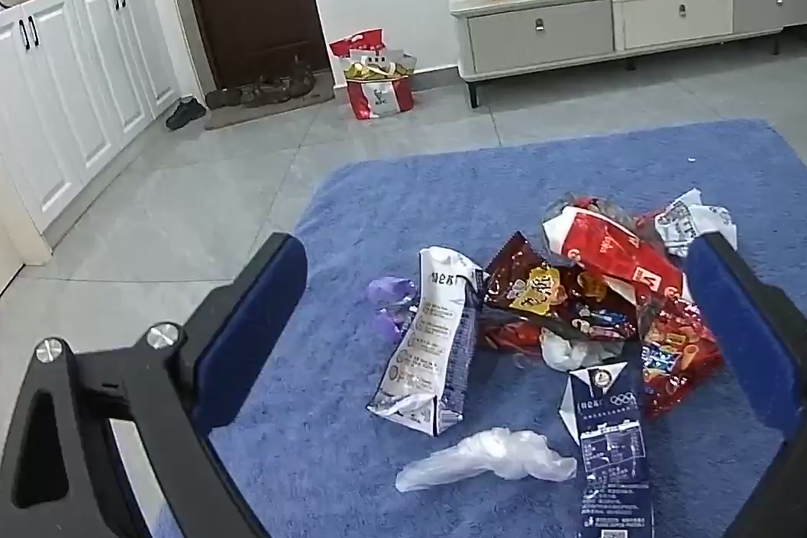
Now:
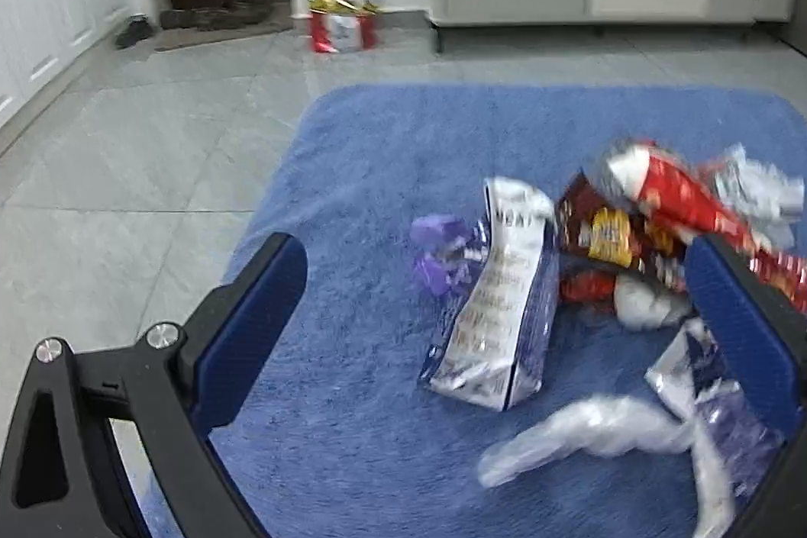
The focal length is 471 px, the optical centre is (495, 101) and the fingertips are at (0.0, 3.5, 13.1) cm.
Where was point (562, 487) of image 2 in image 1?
[470, 500]
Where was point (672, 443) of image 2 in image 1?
[551, 473]
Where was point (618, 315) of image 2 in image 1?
[544, 358]
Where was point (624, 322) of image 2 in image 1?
[549, 364]
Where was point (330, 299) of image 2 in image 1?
[316, 346]
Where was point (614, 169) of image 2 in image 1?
[546, 228]
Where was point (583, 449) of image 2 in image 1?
[490, 471]
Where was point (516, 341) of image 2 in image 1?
[444, 379]
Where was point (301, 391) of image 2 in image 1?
[287, 415]
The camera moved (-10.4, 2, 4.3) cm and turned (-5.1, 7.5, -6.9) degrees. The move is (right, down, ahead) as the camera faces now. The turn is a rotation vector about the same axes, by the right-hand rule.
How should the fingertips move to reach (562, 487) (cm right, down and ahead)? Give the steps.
Match in image 1: (470, 500)
Lens distortion: too large to triangulate
Depth: about 17.8 cm
Right of the camera: about 3.4 cm
Down from the camera: about 19.7 cm
Offset = (right, down, depth) - fingertips = (3.4, 19.7, 17.8) - (0.0, 3.5, 13.1) = (3.4, 16.2, 4.7) cm
Between the fingers? no
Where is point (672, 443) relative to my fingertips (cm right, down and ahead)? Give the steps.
Match in image 1: (551, 473)
Lens distortion: too large to triangulate
Depth: about 17.3 cm
Right of the camera: about 8.7 cm
Down from the camera: about 16.8 cm
Offset = (right, down, depth) - fingertips = (8.7, 16.8, 17.3) - (0.0, 3.5, 13.1) = (8.7, 13.3, 4.2) cm
Between the fingers? no
